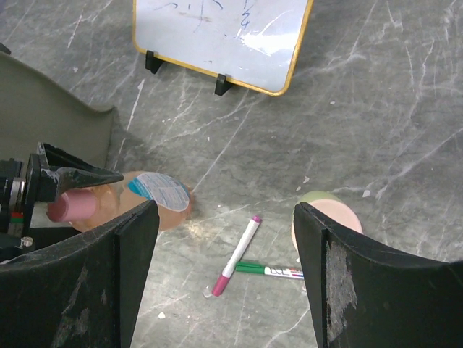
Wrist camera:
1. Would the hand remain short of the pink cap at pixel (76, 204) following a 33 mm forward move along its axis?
yes
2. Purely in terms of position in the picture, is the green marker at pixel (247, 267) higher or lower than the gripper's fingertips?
lower
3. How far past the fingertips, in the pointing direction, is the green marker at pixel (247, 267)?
61 mm
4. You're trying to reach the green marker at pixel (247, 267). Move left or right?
right
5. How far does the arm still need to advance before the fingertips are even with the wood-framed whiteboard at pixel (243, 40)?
315 mm
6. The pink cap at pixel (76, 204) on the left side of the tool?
yes
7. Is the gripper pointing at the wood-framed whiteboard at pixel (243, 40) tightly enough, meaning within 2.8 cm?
no
